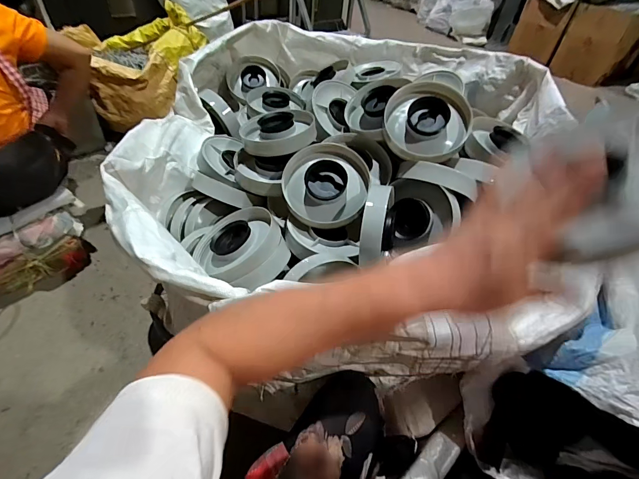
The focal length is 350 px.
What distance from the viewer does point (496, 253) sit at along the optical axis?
0.24 metres

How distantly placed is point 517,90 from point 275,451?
4.139 ft

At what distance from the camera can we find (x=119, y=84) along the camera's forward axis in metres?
1.49

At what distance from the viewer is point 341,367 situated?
532 millimetres

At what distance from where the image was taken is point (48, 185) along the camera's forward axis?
41.24 inches

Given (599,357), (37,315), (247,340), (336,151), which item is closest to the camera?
(247,340)

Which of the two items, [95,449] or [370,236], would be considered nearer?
[95,449]

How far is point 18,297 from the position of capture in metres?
1.07

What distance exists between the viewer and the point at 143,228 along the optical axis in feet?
1.64

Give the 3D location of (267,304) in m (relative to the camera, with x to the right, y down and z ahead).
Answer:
(-0.042, 0.053, 0.283)

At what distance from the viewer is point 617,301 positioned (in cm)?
57.6

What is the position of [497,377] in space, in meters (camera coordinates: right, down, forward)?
(0.329, 0.255, 0.640)

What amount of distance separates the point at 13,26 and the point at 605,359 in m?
1.45

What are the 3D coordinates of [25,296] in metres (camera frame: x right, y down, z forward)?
(-0.920, 0.177, 1.084)

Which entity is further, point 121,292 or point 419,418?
point 121,292

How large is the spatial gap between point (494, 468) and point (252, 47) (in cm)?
125.2

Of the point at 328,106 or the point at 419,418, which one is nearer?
the point at 419,418

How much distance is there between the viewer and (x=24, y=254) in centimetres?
104.1

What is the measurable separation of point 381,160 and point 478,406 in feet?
1.61

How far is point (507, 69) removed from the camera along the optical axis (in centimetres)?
115.0

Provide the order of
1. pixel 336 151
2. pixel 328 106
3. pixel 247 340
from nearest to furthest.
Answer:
pixel 247 340, pixel 336 151, pixel 328 106

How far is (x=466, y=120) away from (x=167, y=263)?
0.57 m

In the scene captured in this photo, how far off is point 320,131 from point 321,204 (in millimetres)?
216
